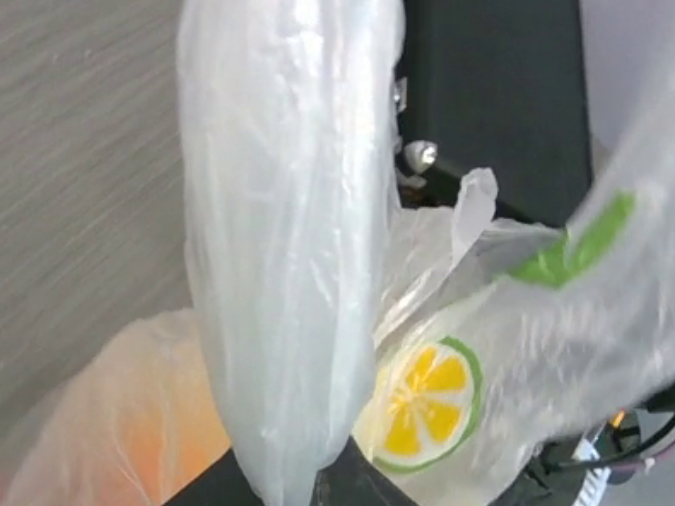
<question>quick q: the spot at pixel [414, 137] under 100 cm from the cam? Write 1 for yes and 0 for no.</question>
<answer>1</answer>
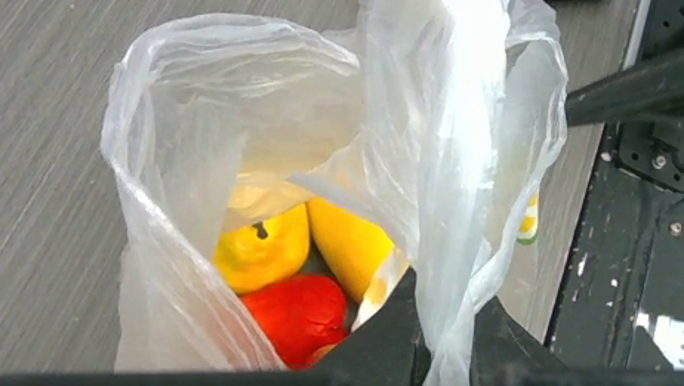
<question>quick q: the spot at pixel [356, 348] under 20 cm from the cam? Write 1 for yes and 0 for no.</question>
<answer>1</answer>
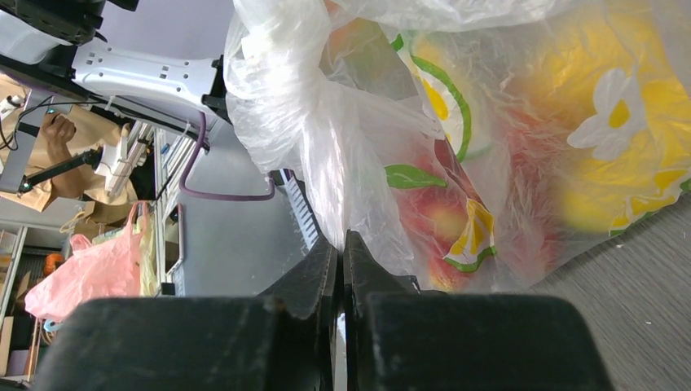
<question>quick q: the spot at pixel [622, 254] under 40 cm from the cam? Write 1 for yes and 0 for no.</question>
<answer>1</answer>
